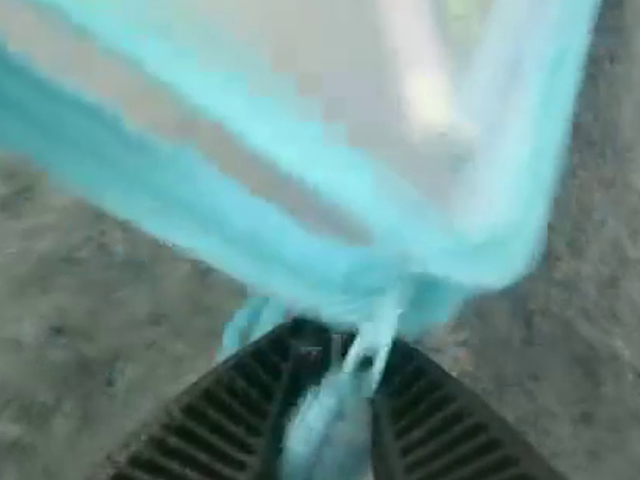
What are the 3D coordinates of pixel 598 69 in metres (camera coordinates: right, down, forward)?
(0.091, -0.056, 0.222)

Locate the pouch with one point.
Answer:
[343, 52]

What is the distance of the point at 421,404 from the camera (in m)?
0.11

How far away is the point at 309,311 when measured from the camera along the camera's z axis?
4.82 inches

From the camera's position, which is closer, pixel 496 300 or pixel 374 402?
pixel 374 402

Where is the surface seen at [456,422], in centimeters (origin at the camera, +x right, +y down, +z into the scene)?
(2.0, 2.7, 10.3)

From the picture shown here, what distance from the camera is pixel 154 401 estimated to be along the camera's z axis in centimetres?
21.5

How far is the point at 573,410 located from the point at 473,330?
0.04 metres

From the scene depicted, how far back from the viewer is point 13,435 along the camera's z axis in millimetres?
214

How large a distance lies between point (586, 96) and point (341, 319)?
144mm

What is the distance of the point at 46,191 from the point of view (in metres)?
0.22

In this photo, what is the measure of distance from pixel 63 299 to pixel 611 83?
0.601 ft

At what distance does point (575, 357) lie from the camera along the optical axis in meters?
0.21

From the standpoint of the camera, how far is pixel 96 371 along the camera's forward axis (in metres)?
0.22

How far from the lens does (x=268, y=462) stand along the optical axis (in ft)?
0.33

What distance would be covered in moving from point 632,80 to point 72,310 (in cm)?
18.9

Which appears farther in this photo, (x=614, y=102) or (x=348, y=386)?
(x=614, y=102)

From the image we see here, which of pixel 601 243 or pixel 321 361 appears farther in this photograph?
pixel 601 243
